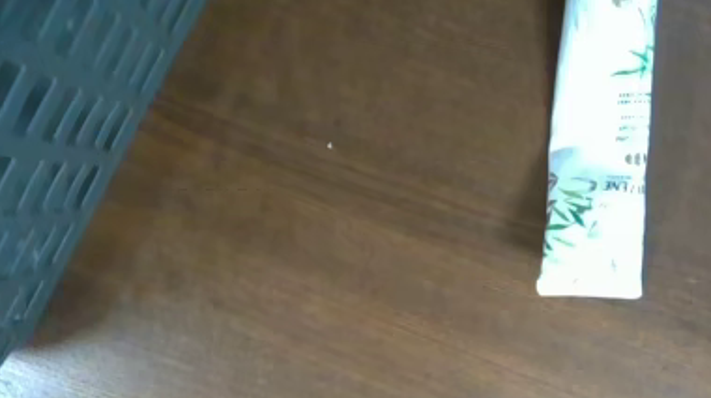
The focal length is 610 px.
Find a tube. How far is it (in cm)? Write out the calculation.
Location: (607, 51)
Edges: (555, 106), (650, 112)
Size in the image = sqrt((650 - 555)**2 + (112 - 106)**2) = 95 px
Actual size ~ 5.1 cm
Distance = focal length * actual size / size in the image = 610 * 5.1 / 95 = 32.7 cm
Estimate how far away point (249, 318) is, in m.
0.381
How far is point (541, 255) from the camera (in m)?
0.378
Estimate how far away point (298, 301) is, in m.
0.380
